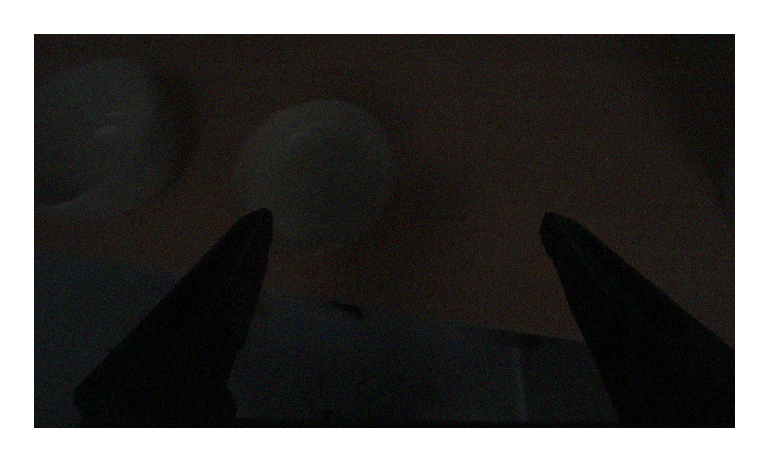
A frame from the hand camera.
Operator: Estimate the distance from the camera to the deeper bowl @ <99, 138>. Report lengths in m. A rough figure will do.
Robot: 0.35 meters
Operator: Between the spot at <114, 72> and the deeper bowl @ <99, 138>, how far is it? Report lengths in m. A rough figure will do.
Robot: 0.08 meters
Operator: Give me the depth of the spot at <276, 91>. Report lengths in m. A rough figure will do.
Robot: 0.36 meters
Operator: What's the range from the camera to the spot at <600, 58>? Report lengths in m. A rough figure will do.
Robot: 0.32 meters
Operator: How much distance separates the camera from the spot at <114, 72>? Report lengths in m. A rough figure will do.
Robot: 0.31 meters
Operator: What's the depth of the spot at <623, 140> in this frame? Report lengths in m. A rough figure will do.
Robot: 0.29 meters
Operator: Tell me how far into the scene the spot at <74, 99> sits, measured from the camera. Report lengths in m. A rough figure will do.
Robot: 0.32 meters
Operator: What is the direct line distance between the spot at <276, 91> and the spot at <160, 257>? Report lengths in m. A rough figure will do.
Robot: 0.19 meters
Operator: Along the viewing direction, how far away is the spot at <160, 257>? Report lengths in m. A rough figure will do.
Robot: 0.30 meters
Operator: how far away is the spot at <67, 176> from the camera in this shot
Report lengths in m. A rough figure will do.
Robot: 0.32 meters
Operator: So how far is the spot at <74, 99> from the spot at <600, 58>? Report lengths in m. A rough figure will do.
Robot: 0.47 meters
